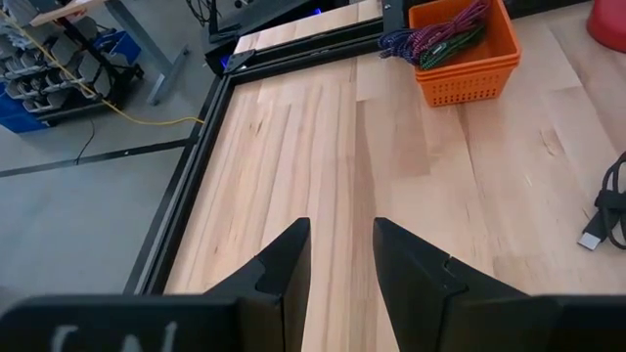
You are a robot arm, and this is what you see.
(1) How far sideways must you move the gripper to be aligned with the orange perforated plastic basket at column 470, row 78?
Solution: Roughly 6.8 inches to the right for the orange perforated plastic basket at column 470, row 78.
(2) What's the approach distance from the fingertips to the orange perforated plastic basket at column 470, row 78?
Solution: About 11.7 inches along the axis.
(3) Based on the wrist camera, what up or down move of the end effector aligns it with the orange perforated plastic basket at column 470, row 78?
Solution: The orange perforated plastic basket at column 470, row 78 is 1.6 inches up.
